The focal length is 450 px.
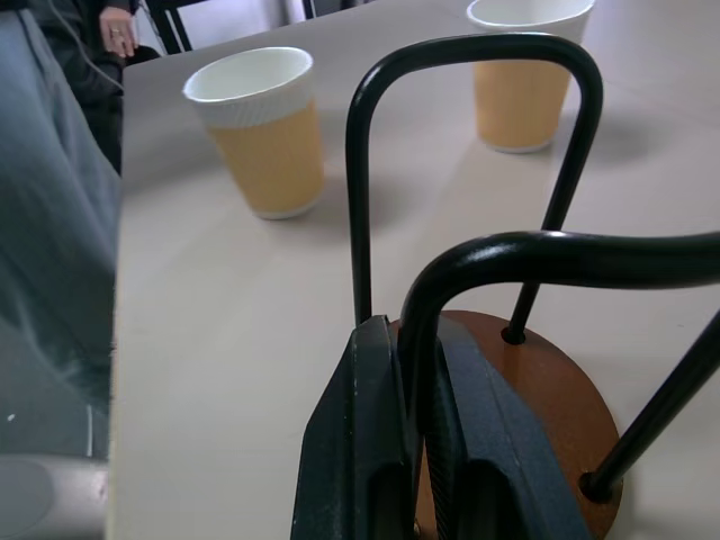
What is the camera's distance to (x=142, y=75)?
571mm

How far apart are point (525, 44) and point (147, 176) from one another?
1.101 ft

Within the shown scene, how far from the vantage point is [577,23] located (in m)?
0.247

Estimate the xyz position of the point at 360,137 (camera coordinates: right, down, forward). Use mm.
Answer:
(1, -29, 96)

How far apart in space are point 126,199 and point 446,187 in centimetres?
23.9

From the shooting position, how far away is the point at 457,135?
0.333m

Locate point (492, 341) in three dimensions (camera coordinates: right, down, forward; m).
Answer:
(0.051, 0.026, 0.164)

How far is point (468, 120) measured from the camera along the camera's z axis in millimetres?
345

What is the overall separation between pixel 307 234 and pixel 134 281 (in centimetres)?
11.0

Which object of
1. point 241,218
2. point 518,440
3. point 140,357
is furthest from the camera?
point 241,218

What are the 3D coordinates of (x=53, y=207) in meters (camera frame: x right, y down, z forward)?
(-0.390, -0.083, 0.567)

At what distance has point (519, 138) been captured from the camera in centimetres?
29.7

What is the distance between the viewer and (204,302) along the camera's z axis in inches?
9.74

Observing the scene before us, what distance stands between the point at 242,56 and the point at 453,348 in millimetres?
269

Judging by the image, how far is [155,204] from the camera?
12.87 inches

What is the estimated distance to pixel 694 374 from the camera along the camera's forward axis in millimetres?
87

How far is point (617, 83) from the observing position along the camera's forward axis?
1.161 ft

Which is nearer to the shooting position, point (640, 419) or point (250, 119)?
point (640, 419)

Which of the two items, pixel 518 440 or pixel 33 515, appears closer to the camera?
pixel 518 440

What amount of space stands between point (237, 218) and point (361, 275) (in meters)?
0.198

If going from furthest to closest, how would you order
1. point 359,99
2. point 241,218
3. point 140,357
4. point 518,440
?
point 241,218, point 140,357, point 359,99, point 518,440

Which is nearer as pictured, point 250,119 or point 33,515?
point 250,119

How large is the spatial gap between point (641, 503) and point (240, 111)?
250 millimetres
